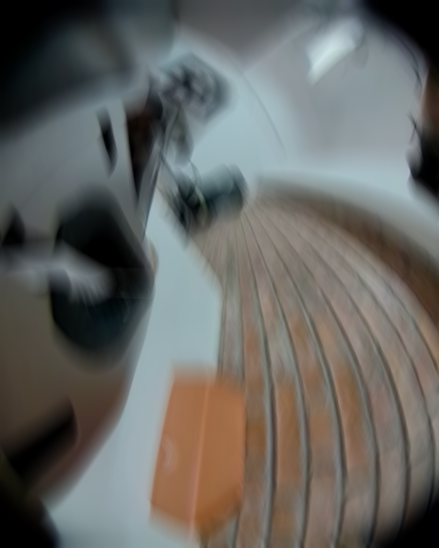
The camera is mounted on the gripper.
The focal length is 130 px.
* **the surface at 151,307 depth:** 20.1 cm
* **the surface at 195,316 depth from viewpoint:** 30.8 cm
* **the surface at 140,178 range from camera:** 8.9 cm
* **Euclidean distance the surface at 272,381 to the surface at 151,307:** 27.0 cm
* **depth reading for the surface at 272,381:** 21.5 cm
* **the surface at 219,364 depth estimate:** 29.5 cm
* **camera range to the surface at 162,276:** 25.2 cm
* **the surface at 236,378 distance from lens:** 25.0 cm
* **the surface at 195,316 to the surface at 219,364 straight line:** 13.6 cm
